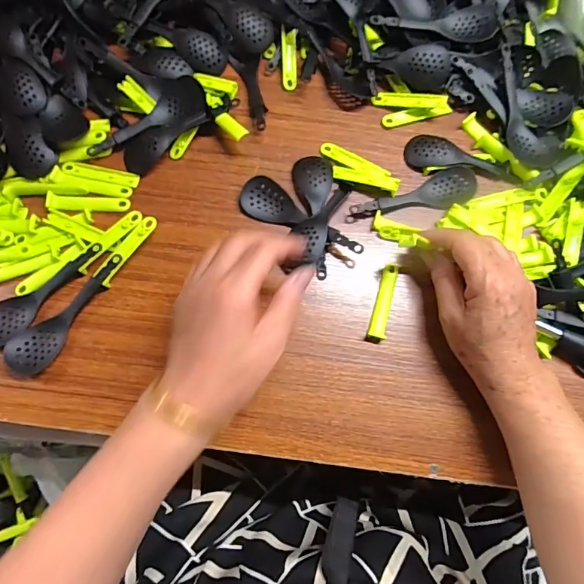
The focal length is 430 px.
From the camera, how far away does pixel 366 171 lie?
43.4cm

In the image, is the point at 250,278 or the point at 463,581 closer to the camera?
the point at 250,278

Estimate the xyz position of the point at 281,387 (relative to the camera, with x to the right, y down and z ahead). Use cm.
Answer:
(-1.0, 8.6, 38.4)

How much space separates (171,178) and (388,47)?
0.268 m

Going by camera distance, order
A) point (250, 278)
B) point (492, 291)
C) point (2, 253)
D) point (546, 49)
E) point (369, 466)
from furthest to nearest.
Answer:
point (546, 49) > point (2, 253) > point (369, 466) > point (492, 291) > point (250, 278)

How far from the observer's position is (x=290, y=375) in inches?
15.27

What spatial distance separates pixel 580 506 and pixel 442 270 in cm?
20.0

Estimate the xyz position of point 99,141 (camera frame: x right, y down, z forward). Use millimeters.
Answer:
(-195, -152, 435)

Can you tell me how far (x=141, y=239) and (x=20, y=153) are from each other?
155mm

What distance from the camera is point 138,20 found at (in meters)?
0.438

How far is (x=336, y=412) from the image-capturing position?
1.252ft

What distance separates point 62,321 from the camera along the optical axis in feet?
1.287

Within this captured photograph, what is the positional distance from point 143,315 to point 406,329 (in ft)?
0.812

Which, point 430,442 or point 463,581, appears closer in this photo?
point 430,442

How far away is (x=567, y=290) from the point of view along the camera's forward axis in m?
0.386

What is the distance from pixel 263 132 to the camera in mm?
450

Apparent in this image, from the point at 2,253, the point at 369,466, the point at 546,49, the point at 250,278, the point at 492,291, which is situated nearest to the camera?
the point at 250,278

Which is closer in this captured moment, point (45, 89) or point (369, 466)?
point (369, 466)

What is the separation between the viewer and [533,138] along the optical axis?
1.436 feet

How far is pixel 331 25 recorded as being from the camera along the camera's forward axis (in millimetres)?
461

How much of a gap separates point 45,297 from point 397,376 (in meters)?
0.334

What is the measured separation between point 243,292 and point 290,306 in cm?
4.2

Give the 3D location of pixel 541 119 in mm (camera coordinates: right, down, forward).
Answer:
(255, -176, 438)
